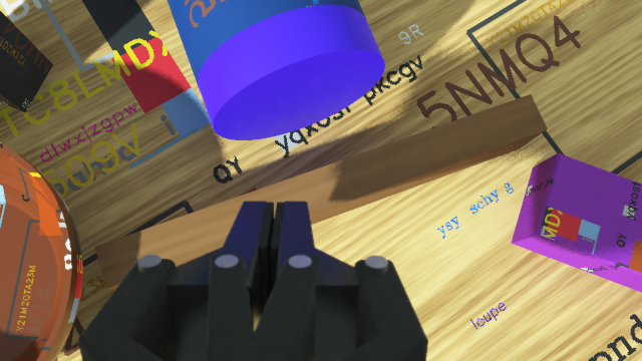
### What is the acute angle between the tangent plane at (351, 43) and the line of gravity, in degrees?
57

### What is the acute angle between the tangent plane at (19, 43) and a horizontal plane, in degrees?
90

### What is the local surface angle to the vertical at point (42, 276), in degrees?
90

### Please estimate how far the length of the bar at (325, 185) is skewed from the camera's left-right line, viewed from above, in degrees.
21

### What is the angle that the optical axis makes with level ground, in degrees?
76

